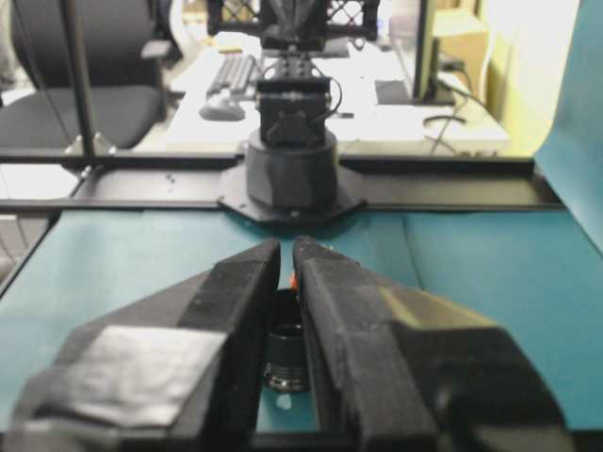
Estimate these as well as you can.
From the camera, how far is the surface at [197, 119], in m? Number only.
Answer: 1.24
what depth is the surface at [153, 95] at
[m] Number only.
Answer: 2.03
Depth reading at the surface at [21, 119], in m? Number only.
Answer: 1.91
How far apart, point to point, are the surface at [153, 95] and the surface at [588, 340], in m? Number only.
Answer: 1.78
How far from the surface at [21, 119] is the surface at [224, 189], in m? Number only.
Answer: 1.40
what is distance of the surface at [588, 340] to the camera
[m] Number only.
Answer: 0.59
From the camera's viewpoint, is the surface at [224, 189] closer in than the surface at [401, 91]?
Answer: Yes.
